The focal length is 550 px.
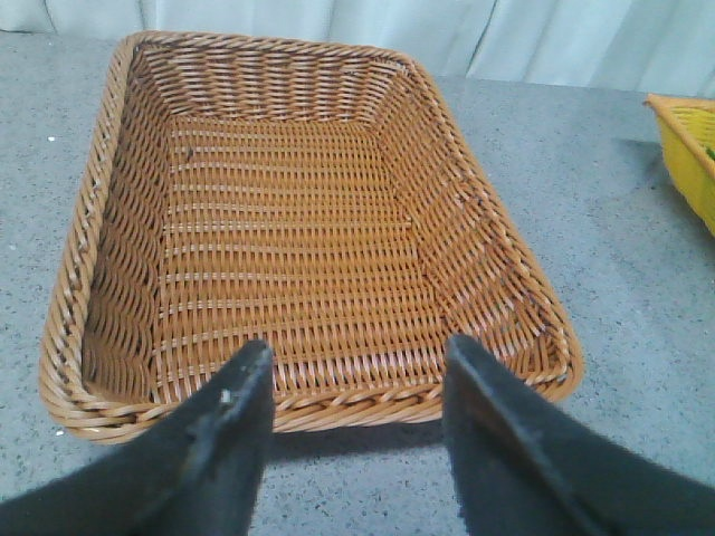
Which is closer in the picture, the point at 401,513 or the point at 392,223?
the point at 401,513

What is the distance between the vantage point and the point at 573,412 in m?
0.33

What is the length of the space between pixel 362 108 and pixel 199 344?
27.1cm

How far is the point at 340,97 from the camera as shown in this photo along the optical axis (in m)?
0.47

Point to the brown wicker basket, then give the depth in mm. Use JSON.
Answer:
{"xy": [102, 370], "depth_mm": 234}

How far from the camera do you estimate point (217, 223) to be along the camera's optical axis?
1.183ft

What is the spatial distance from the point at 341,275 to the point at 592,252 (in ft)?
0.72

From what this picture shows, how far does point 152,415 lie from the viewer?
20.5 centimetres

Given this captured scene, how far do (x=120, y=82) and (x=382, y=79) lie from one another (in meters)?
0.21

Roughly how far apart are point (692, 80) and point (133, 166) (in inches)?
27.66

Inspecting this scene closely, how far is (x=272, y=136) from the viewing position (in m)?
0.44

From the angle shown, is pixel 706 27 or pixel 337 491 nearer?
pixel 337 491

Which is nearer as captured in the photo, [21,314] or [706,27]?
[21,314]

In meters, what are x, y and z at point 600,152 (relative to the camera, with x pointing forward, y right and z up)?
(0.563, 0.246, 0.095)

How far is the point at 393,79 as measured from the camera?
1.533 feet

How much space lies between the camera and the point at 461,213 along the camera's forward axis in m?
0.36

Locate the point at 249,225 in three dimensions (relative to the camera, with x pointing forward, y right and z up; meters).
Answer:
(0.365, -0.072, 0.014)

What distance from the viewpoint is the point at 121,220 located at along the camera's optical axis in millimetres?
300
